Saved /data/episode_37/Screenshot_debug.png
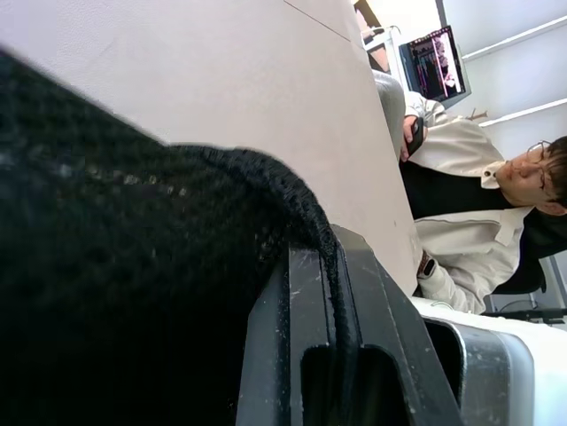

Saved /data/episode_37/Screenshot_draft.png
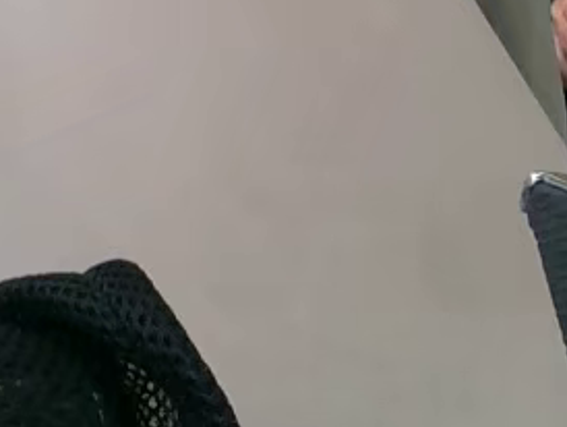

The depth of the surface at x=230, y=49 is 36.8cm.
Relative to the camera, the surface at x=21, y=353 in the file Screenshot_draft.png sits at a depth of 17.7cm.
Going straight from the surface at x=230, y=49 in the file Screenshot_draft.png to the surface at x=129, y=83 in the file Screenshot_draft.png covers 7.7cm.
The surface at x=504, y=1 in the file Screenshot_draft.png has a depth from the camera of 78.5cm.
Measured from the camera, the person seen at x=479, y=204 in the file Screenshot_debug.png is 99.5cm away.
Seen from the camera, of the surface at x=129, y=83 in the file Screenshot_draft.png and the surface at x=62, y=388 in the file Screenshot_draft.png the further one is the surface at x=129, y=83 in the file Screenshot_draft.png.
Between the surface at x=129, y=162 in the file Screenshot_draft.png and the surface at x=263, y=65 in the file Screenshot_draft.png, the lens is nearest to the surface at x=129, y=162 in the file Screenshot_draft.png.
